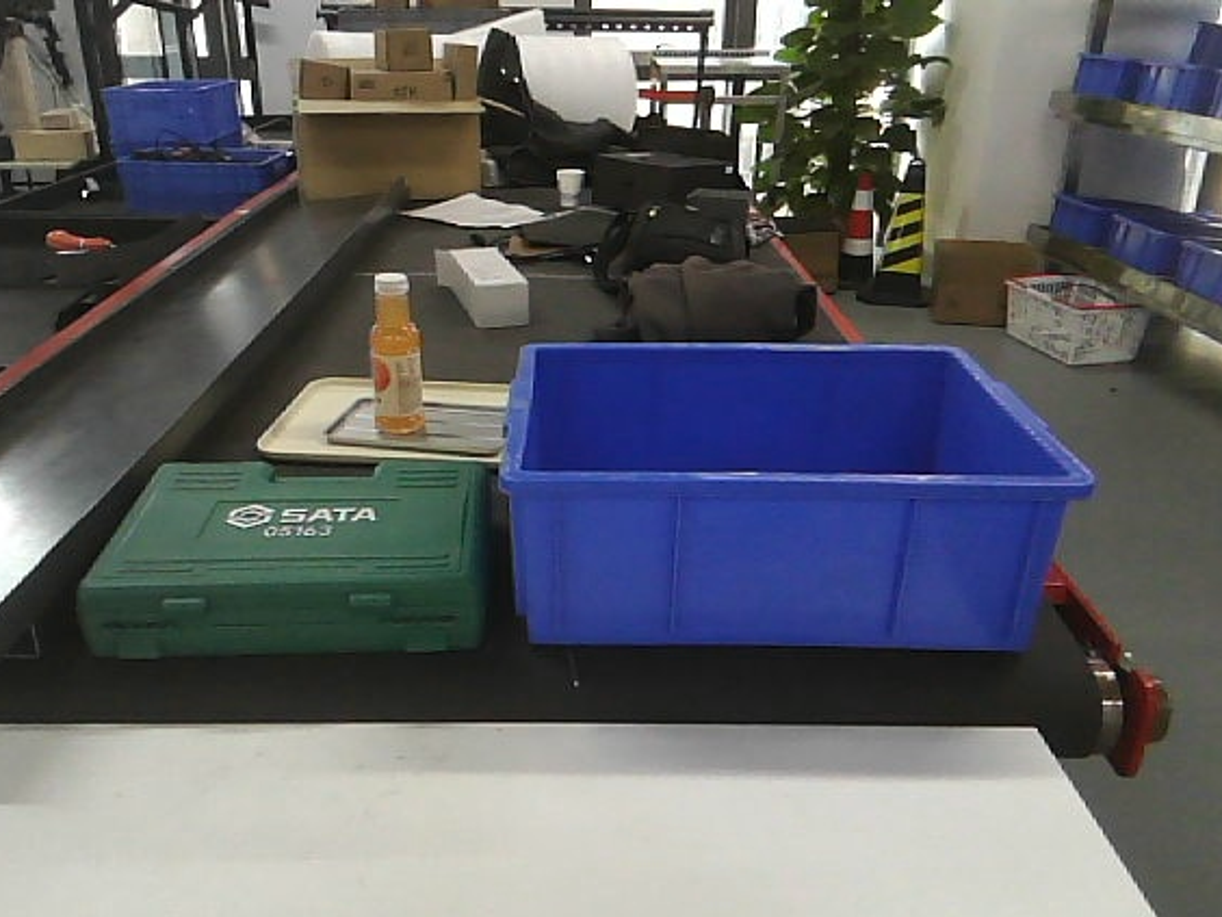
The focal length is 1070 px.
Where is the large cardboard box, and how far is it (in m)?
(345, 150), 2.702 m
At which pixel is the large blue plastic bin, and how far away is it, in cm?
(659, 495), 86.3 cm
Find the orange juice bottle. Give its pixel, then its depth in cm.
(397, 343), 132.6 cm
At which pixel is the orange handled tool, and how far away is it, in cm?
(68, 243), 278.2 cm
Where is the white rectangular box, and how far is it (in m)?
(495, 295), 1.765 m
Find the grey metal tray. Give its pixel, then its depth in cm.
(449, 430), 137.5 cm
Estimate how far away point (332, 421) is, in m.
1.41
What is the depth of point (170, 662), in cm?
94.0
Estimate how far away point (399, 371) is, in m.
1.33
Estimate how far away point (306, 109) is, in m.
2.69
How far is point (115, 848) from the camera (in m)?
0.79
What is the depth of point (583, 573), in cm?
91.8
